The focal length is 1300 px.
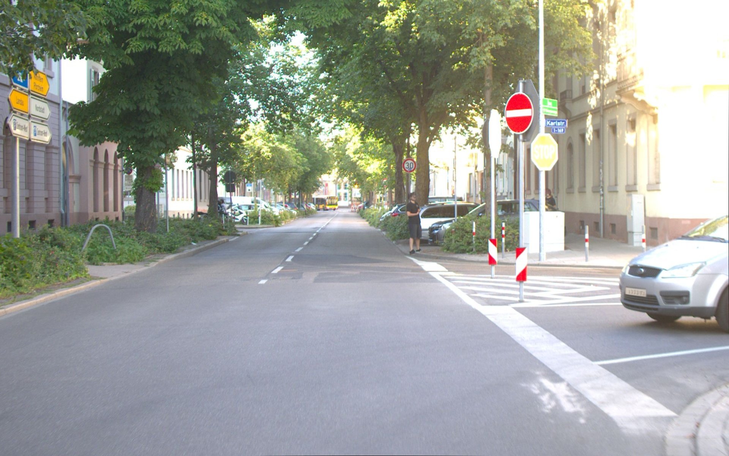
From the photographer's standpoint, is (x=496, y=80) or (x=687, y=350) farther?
(x=496, y=80)

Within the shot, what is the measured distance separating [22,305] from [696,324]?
31.5 feet

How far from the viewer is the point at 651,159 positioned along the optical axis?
122ft

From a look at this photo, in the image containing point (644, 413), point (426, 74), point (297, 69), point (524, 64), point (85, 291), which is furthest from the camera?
point (297, 69)

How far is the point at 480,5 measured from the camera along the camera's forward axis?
34417mm

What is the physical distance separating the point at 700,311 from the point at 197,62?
980 inches

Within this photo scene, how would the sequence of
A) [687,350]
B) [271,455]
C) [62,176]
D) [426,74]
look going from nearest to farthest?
[271,455] → [687,350] → [426,74] → [62,176]

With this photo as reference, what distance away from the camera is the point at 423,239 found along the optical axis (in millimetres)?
39382

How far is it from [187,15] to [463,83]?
11.5 meters

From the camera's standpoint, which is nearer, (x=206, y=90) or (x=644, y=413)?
(x=644, y=413)

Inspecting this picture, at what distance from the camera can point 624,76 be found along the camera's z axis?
41.2 m

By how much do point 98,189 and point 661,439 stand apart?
5278 centimetres

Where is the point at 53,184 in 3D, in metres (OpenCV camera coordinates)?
(-11.84, -1.48, 49.96)

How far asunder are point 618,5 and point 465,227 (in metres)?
9.88

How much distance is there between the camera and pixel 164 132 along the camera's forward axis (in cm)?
3730

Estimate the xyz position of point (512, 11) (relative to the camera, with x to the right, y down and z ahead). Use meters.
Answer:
(3.78, -5.28, 32.70)

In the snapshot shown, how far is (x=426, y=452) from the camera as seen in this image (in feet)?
25.5

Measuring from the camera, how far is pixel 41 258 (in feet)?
69.9

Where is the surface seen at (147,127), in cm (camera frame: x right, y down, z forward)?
(-622, -274, 3771)

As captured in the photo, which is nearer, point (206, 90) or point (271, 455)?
point (271, 455)

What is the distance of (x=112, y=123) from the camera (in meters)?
37.7

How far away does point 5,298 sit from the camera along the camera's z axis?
19.5m

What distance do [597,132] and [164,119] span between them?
15.9 meters
